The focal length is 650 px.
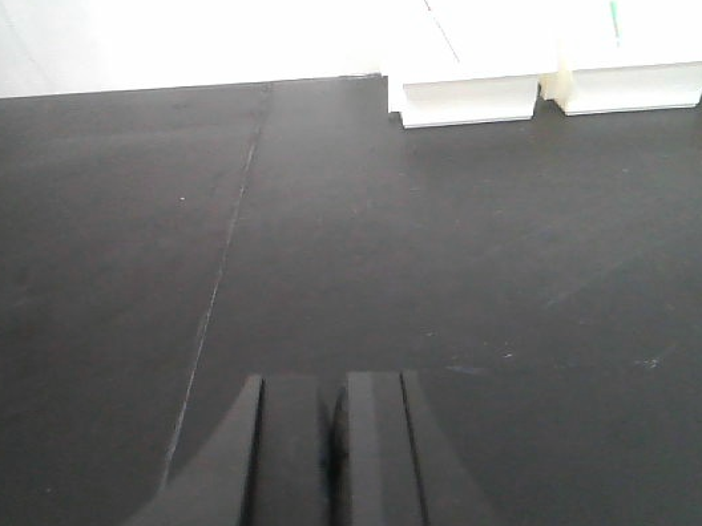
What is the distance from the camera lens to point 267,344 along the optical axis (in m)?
0.378

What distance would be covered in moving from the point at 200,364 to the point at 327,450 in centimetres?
28.6

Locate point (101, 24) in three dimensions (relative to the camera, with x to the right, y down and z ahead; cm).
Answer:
(-30.5, -29.2, 79.4)

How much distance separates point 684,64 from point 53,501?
0.631m

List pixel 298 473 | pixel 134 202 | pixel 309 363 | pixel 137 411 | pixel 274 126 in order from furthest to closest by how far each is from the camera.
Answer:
pixel 274 126, pixel 134 202, pixel 309 363, pixel 137 411, pixel 298 473

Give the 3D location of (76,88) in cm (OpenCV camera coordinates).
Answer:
(-35.2, -22.4, 83.1)

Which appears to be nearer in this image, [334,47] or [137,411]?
[137,411]

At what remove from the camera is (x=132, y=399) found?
0.345 meters

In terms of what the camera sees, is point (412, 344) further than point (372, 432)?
Yes

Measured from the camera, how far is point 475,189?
532 millimetres

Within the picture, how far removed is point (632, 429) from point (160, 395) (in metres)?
0.234

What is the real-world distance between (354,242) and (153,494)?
0.783 feet

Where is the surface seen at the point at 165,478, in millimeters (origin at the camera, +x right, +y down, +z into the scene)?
(-83, 96, 292)

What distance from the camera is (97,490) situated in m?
0.295

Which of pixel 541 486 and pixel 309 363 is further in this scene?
pixel 309 363

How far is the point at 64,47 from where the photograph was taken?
2.640 ft

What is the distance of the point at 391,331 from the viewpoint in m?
0.381

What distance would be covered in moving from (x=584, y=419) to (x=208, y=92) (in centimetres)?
63.1

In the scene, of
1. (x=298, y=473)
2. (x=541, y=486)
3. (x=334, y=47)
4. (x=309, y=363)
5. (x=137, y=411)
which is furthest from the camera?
(x=334, y=47)

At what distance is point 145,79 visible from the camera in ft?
2.721

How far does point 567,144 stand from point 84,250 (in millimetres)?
421

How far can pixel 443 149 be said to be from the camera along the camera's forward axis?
60.7 centimetres

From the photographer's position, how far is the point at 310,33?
81.5 cm
